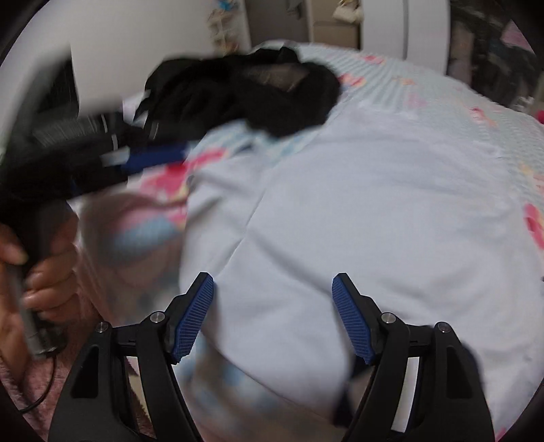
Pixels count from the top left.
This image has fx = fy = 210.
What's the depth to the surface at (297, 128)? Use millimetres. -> 256 mm
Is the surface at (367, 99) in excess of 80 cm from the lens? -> No
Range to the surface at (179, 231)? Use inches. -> 6.6 in
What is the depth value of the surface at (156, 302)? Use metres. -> 0.134 m
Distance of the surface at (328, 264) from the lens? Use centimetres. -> 13.5 cm
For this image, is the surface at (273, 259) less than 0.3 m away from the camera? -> Yes
